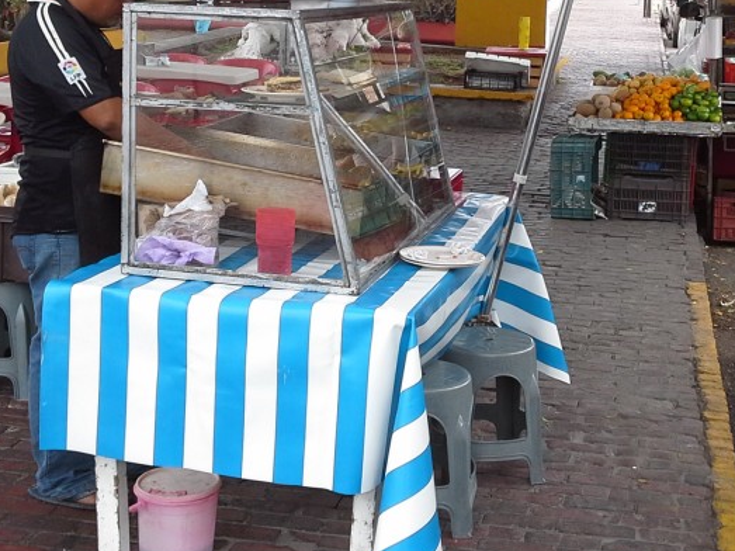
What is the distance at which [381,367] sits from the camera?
134 inches

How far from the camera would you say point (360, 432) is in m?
3.44

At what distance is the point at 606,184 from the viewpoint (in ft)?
31.3

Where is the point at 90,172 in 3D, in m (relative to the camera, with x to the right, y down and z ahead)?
(-0.89, -0.34, 4.00)

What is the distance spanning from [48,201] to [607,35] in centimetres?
2573

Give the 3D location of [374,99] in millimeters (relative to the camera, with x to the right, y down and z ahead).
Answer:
(24, -595, 4101)

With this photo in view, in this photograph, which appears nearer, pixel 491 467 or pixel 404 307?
pixel 404 307

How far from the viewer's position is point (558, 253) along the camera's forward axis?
8.35 m

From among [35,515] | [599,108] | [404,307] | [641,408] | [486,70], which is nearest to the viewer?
[404,307]

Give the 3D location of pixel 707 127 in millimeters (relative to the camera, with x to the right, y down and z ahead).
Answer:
(2451, -1066, 8662)

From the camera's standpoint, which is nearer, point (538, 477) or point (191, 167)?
point (191, 167)

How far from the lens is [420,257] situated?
394cm

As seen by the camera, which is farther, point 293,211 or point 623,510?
point 623,510

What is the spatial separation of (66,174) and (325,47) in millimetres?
988

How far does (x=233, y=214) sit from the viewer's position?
3.80 meters

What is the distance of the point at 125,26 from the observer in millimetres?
3585

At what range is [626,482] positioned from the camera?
4.74 meters

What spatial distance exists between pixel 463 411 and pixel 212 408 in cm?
92

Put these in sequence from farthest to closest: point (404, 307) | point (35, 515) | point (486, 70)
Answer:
point (486, 70)
point (35, 515)
point (404, 307)

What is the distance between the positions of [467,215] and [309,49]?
56.7 inches

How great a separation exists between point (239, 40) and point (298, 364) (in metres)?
1.09

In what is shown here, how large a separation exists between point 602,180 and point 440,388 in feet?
19.8

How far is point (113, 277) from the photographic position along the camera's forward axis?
12.2 feet
